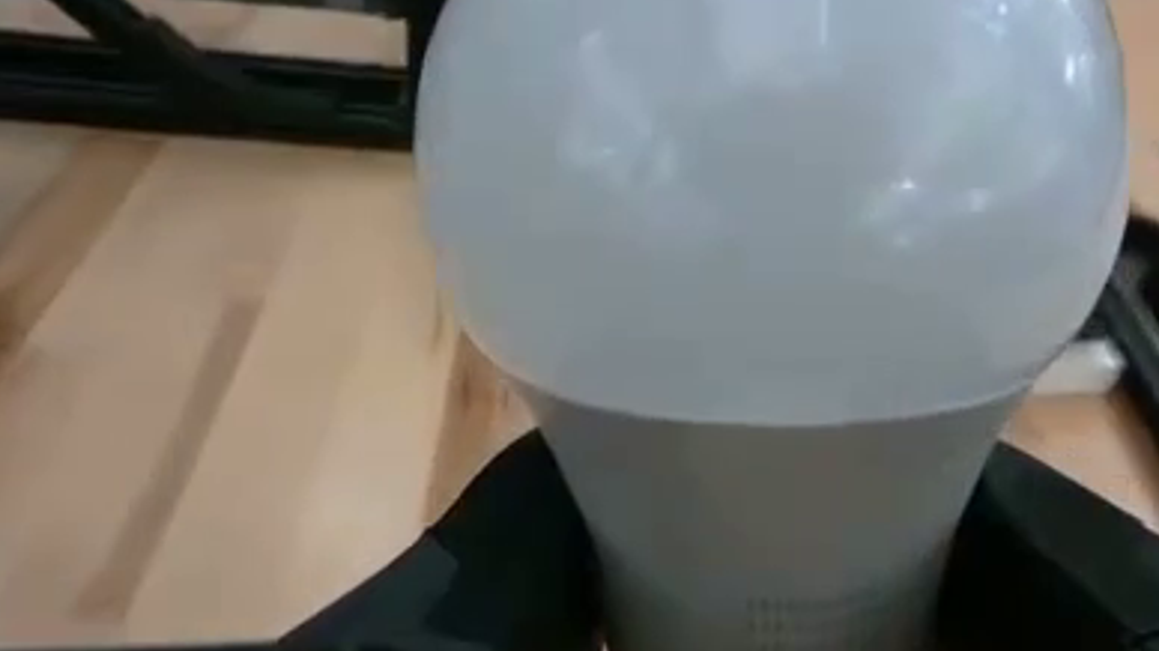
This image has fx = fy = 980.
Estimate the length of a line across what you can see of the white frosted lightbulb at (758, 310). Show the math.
Physical size ~ 4.8 cm
Opposite edges: (455, 310), (1091, 310)
Size in the image = 1091 - 455 = 636 px
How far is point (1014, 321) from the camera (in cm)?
6.7
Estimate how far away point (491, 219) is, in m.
0.069
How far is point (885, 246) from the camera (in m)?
0.063
